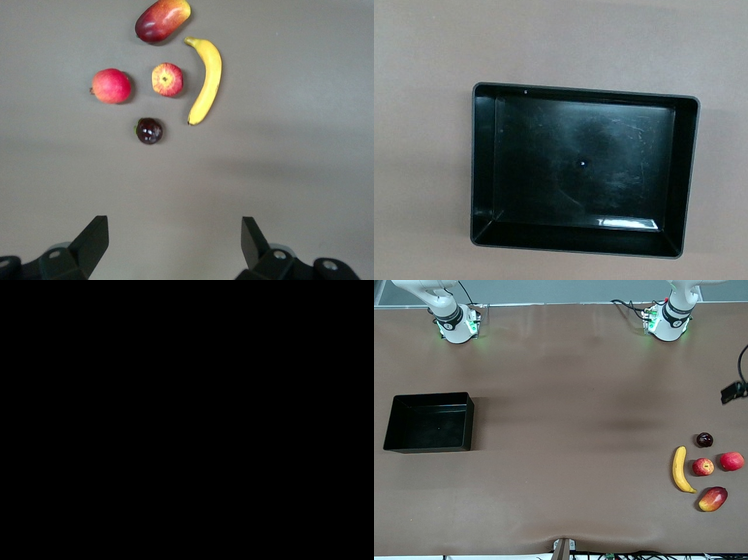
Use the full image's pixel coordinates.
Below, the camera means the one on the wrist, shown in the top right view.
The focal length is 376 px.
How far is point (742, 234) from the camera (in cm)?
66.2
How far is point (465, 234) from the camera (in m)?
0.675
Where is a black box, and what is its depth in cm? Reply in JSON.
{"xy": [581, 169], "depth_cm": 65.0}
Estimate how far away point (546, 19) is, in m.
0.609
